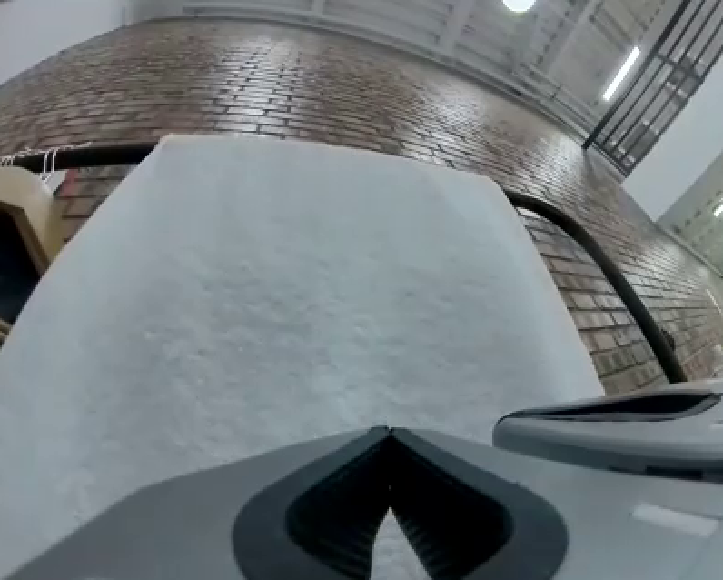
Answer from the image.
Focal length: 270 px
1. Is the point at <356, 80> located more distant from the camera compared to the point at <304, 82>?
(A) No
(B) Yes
B
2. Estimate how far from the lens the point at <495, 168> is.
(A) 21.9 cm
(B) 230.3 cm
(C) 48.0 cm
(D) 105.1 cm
D
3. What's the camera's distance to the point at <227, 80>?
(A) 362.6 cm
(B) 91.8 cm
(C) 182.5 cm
B
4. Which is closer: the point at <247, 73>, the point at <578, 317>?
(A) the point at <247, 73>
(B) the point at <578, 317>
B
